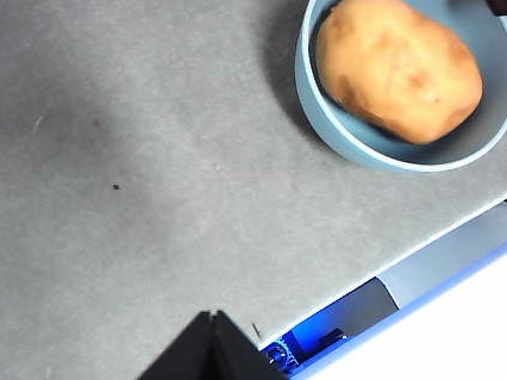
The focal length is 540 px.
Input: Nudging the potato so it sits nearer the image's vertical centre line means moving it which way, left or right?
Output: left
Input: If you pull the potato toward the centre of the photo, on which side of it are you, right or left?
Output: left
